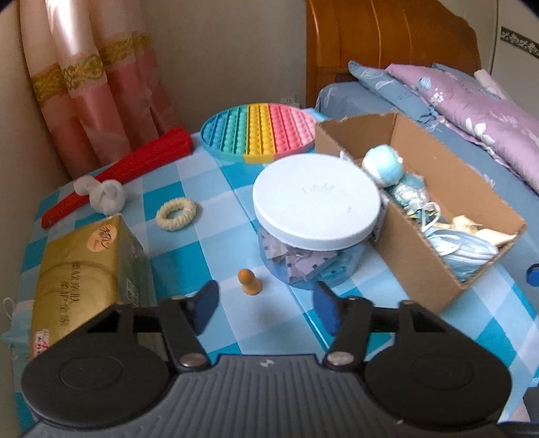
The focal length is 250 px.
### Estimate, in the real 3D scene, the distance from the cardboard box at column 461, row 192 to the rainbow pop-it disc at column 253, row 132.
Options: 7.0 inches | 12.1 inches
12.1 inches

